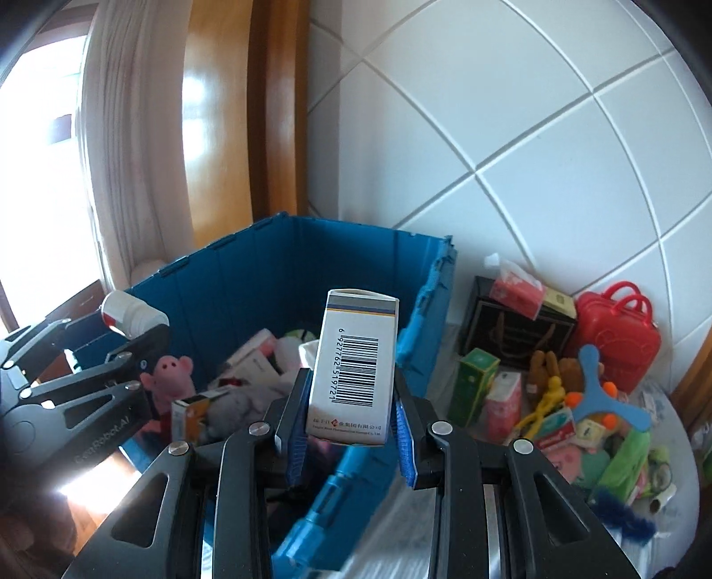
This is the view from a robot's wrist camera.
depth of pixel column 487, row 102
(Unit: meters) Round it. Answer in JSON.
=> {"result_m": 0.45}
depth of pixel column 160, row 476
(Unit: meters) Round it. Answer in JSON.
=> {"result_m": 0.05}
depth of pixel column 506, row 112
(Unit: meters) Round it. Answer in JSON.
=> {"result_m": 0.44}
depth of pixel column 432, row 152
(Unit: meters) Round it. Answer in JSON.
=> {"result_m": 0.57}
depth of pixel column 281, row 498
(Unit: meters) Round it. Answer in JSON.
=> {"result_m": 0.29}
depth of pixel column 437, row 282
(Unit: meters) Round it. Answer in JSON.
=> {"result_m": 0.35}
